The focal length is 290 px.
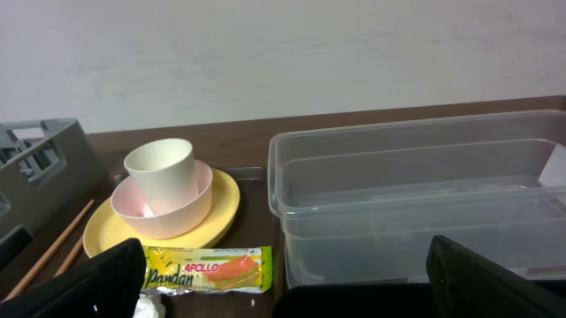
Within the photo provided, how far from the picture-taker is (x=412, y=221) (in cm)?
21.7

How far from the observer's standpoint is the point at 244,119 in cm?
62.3

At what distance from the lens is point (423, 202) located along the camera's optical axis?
0.673ft

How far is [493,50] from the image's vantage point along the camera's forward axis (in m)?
0.539

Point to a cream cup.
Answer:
(161,168)

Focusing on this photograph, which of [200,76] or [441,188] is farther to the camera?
[200,76]

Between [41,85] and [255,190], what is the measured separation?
0.540 metres

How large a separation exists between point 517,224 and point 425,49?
420mm

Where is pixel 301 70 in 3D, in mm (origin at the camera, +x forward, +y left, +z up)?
(567, -41, 173)

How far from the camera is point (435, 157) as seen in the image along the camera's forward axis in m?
0.335

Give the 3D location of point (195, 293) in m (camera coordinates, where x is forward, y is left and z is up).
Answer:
(0.265, 0.078, -0.126)

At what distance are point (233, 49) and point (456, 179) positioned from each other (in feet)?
1.425

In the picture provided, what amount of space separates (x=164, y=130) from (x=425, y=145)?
0.512m

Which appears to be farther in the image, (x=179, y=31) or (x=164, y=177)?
(x=179, y=31)

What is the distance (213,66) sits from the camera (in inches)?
22.29

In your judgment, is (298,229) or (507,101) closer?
(298,229)

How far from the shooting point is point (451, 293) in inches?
3.11

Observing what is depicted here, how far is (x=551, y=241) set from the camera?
0.775 ft

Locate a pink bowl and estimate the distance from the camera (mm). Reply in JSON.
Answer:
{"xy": [181, 211], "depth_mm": 309}
